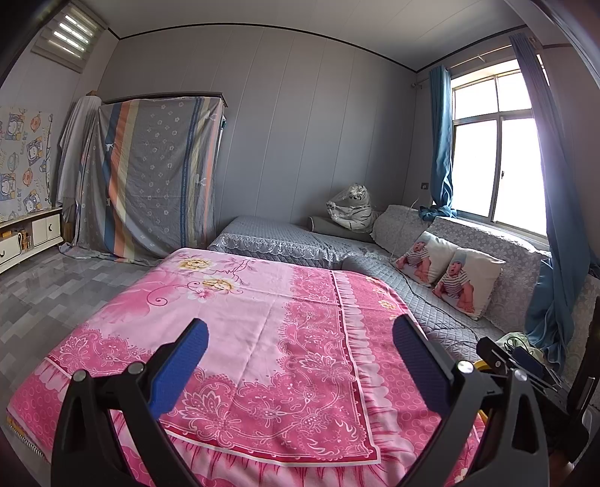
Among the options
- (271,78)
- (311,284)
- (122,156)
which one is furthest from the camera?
(271,78)

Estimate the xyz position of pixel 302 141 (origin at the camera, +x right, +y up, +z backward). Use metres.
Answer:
(0.023, 1.261, -2.338)

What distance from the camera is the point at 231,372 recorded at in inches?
11.45

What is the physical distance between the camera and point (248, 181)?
7.801 ft

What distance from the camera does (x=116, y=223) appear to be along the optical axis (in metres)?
1.727

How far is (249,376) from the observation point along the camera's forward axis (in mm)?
294

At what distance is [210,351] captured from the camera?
324 mm

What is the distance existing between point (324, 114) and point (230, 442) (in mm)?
2786

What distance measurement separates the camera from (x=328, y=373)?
12.84 inches

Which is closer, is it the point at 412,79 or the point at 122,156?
the point at 122,156

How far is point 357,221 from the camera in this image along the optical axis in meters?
2.410

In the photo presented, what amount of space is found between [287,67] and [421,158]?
6.323 feet

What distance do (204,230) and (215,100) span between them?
121.5 cm

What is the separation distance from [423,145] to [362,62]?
4.421 feet

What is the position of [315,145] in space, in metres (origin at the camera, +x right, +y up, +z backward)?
(0.174, 1.227, -2.372)

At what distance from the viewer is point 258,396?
0.260 metres

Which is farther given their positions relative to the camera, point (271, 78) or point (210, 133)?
point (271, 78)
